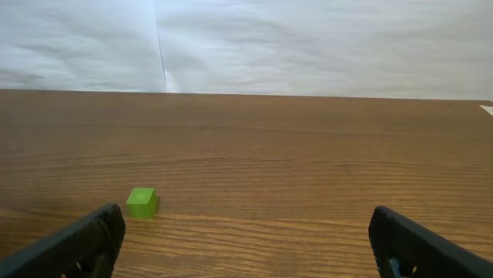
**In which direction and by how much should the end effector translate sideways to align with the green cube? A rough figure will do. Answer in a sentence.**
The lateral shift required before the jaws line up with the green cube is 5 in to the left.

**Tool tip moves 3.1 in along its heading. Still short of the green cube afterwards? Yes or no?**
Yes

